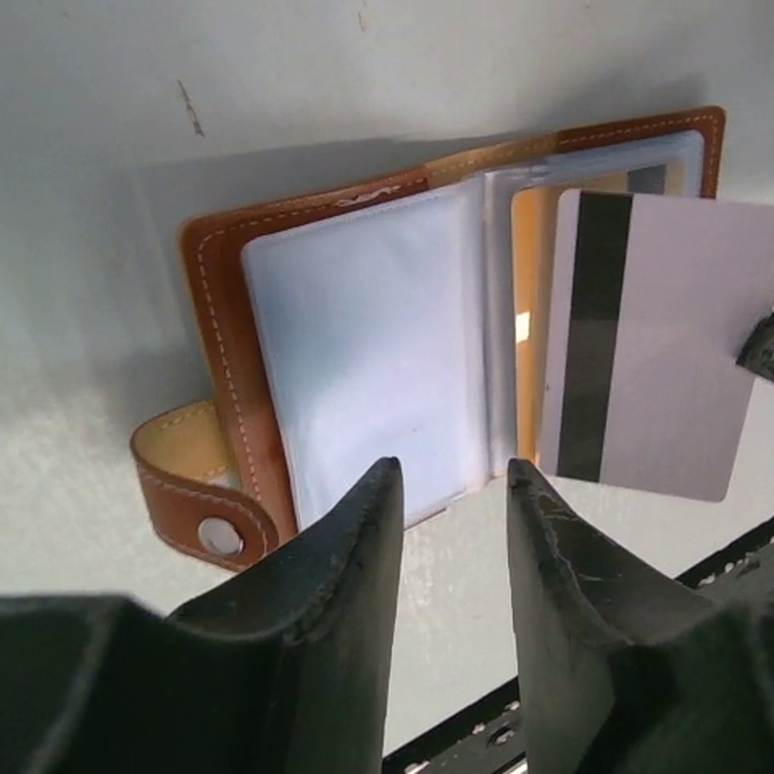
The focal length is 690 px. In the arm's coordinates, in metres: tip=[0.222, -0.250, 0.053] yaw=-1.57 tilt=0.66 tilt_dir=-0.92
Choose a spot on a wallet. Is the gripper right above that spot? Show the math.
Wallet: at (368, 286)
Where the gripper would land: (375, 398)
Gap right in the image ~ 0.000 m
Gap up in the image ~ 0.031 m
Image right, in the arm's axes = (cos(yaw), sin(yaw)) = (cos(-1.57), sin(-1.57)) = (0.001, -1.000)
Image up, in the arm's axes = (-sin(yaw), cos(yaw)) = (1.000, 0.001)
Move = gap right * image right + gap up * image up = 0.000 * (0.001, -1.000) + 0.031 * (1.000, 0.001) = (0.031, 0.000) m
Target = tip + move = (0.222, -0.250) + (0.031, 0.000) = (0.253, -0.250) m
Length of the move = sqrt(0.031**2 + 0.000**2) = 0.031 m
Lined up (within 0.02 m)? 0.031 >= 0.02, so no
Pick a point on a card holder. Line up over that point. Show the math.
Card holder: at (212, 450)
Where the gripper would land: (375, 398)
Gap right in the image ~ -0.042 m
Gap up in the image ~ 0.002 m
Image right, in the arm's axes = (cos(yaw), sin(yaw)) = (cos(-1.57), sin(-1.57)) = (0.001, -1.000)
Image up, in the arm's axes = (-sin(yaw), cos(yaw)) = (1.000, 0.001)
Move = gap right * image right + gap up * image up = -0.042 * (0.001, -1.000) + 0.002 * (1.000, 0.001) = (0.002, 0.042) m
Target = tip + move = (0.222, -0.250) + (0.002, 0.042) = (0.224, -0.208) m
Length of the move = sqrt(0.002**2 + 0.042**2) = 0.042 m
Lined up before the move (within 0.02 m)? 0.042 >= 0.02, so no
